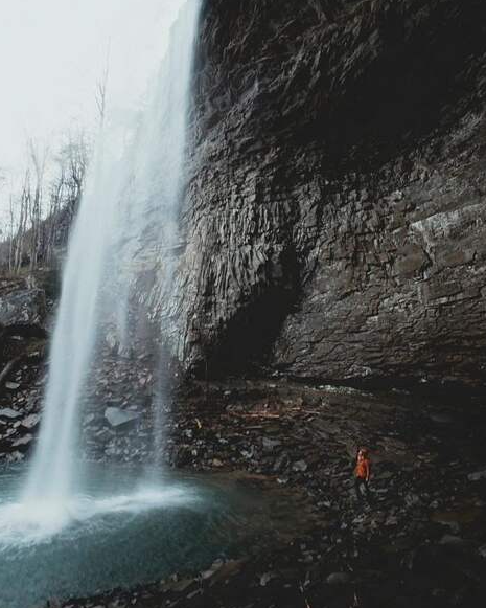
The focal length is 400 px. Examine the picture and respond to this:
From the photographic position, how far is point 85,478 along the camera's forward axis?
30.4 ft

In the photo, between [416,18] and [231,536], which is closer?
[231,536]

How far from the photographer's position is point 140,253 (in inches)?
616

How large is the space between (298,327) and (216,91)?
882 centimetres

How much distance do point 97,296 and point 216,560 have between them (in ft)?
42.2

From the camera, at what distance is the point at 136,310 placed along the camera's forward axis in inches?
569

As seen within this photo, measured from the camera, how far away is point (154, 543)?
19.4ft

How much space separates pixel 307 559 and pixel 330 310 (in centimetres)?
659

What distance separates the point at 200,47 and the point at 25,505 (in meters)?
14.5

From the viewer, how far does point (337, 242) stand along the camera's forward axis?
433 inches

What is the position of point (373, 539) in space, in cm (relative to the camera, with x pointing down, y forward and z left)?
(314, 554, -175)

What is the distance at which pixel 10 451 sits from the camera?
1030 cm

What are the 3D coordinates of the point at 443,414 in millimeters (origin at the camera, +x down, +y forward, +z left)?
(2482, 9221, -4535)

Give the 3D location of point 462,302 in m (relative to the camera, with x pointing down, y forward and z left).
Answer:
(-0.04, 8.59, -4.69)

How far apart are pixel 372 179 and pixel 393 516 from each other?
809 cm

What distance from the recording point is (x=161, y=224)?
1537 centimetres

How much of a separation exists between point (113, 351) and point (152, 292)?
250 centimetres

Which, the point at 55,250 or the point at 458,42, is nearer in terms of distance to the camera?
the point at 458,42

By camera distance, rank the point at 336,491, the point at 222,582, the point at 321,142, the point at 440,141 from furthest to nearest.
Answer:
the point at 321,142 > the point at 440,141 > the point at 336,491 > the point at 222,582

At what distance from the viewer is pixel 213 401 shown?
1167 cm

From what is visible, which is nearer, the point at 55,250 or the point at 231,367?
the point at 231,367

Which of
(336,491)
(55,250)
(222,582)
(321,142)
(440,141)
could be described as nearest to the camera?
(222,582)

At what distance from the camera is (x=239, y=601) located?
410 cm
